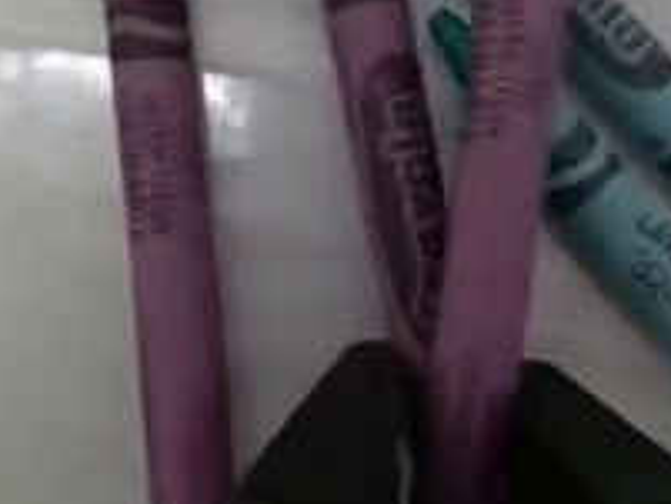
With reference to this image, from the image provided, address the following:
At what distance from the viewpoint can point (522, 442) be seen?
0.089 m

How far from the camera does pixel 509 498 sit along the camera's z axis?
9.4 cm

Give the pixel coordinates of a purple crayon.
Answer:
(479, 121)

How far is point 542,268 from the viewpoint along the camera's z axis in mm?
114

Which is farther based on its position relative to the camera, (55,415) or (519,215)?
(55,415)

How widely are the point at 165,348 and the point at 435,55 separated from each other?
41mm

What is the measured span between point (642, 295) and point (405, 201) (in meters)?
0.025

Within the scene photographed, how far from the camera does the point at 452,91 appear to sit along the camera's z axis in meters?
0.113

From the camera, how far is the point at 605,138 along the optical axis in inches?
4.43

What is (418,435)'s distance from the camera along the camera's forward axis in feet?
0.316

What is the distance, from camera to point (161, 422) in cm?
10.4

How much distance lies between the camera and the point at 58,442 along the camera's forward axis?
11.5 centimetres

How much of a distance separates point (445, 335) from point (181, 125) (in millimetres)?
33

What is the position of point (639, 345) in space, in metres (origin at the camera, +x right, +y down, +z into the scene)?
(0.032, 0.010, 0.114)

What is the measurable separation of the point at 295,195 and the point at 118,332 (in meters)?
0.024

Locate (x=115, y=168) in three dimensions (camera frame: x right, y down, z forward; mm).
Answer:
(-23, -9, 115)

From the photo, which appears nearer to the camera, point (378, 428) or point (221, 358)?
point (378, 428)
